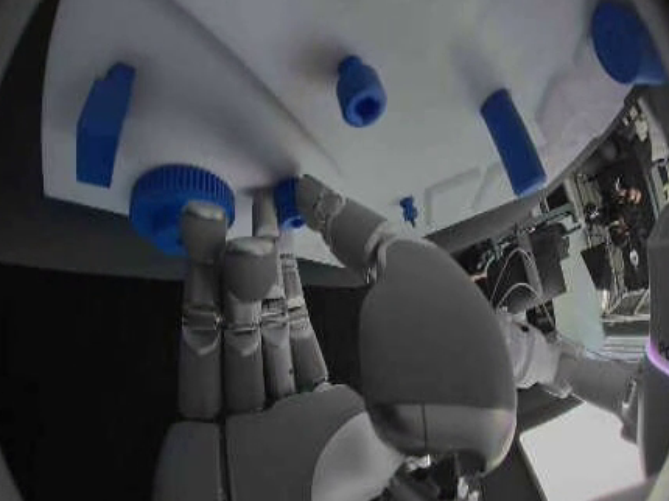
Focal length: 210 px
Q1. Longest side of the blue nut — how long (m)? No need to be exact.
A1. 0.02 m

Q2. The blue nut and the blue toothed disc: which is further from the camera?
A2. the blue toothed disc

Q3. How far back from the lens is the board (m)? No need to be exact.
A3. 0.04 m

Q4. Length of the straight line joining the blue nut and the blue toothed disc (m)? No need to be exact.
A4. 0.09 m

